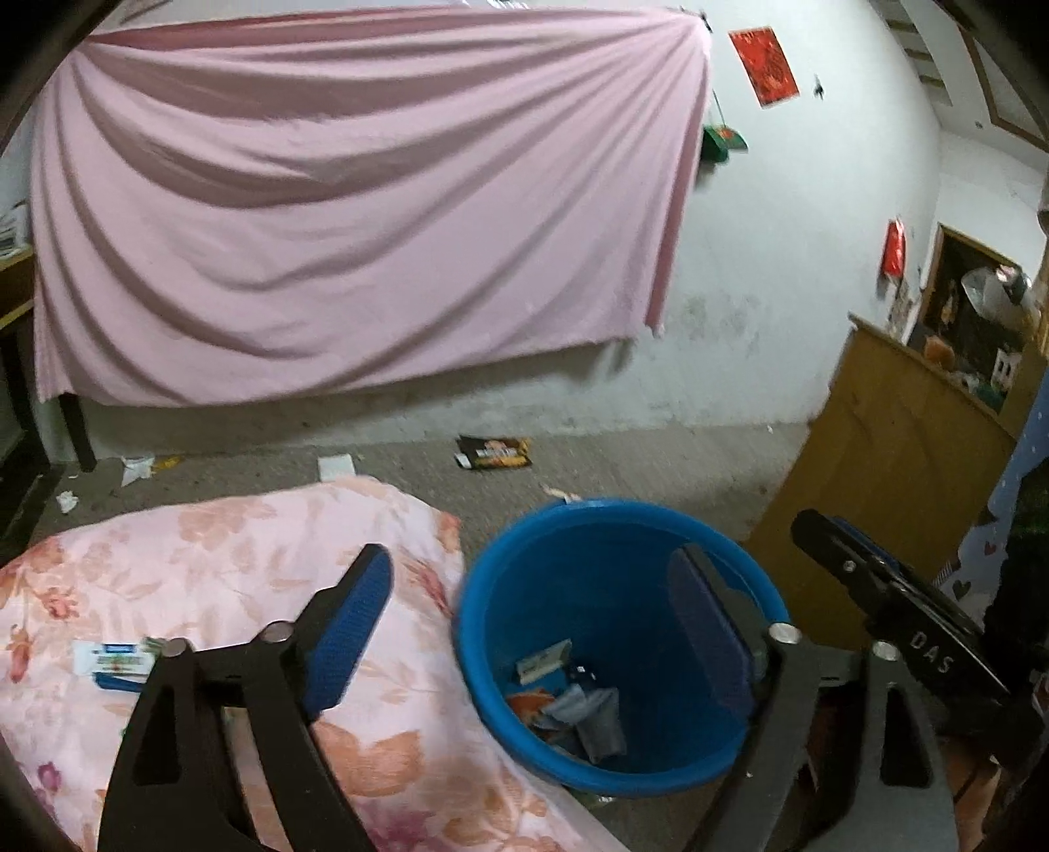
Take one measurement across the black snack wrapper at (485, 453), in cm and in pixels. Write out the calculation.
Physical size ≈ 22.2 cm
Opposite edges: (455, 452), (530, 456)
Size in the image = √((530 - 455)² + (456 - 452)²) = 75 px
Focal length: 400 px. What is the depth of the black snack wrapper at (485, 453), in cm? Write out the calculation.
Depth = focal length × physical size / size in the image = 400 × 22.2 / 75 = 118.4 cm
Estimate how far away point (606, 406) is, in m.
1.357
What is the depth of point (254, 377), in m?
0.763
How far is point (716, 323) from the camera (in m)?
1.318
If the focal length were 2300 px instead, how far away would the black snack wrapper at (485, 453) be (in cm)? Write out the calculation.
Depth = focal length × physical size / size in the image = 2300 × 22.2 / 75 = 680.8 cm
